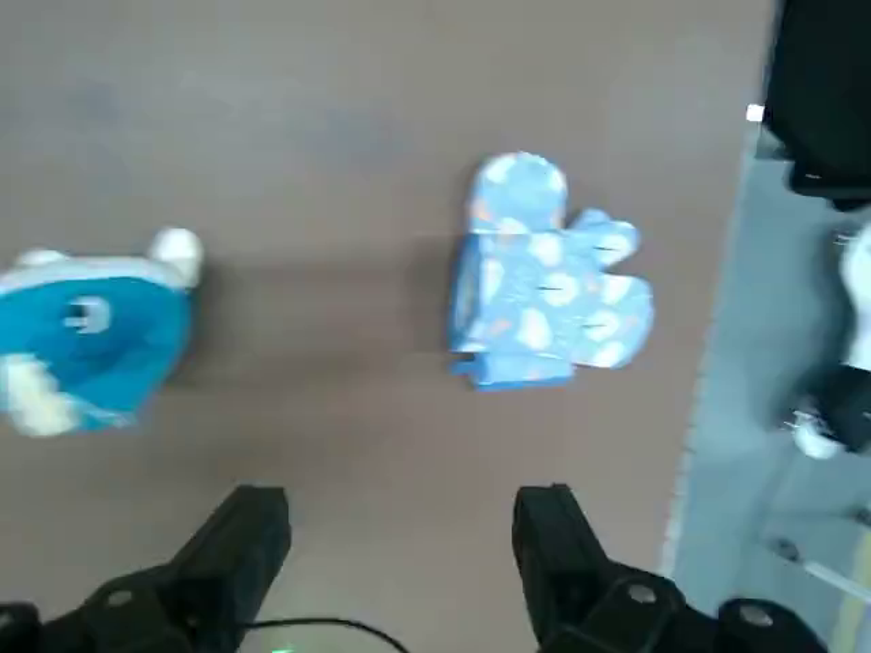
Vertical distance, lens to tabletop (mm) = 535
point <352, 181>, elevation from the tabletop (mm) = 0
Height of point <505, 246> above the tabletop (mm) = 23
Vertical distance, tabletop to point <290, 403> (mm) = 0
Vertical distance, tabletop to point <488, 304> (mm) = 47
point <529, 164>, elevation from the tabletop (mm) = 20
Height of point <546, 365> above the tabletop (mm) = 17
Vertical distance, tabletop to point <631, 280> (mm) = 25
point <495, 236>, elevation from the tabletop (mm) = 21
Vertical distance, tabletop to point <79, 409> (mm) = 182
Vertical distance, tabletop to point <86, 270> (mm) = 152
